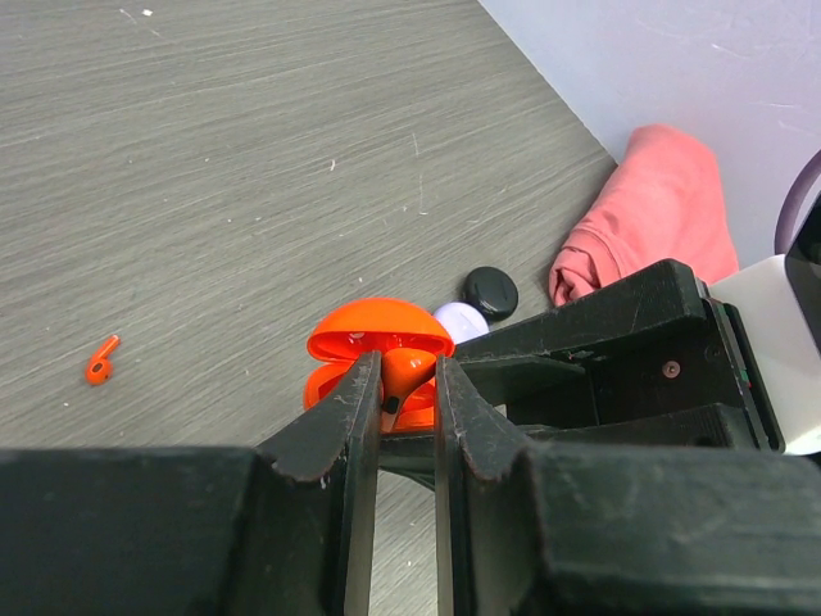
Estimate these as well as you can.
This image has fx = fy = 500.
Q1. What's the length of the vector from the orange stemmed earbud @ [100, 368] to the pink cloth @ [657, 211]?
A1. About 18.7 in.

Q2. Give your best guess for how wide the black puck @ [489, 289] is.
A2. About 1.8 in.

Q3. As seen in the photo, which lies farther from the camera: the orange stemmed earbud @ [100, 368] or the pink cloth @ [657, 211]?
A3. The pink cloth.

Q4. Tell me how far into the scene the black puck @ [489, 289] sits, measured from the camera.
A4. About 16.2 in.

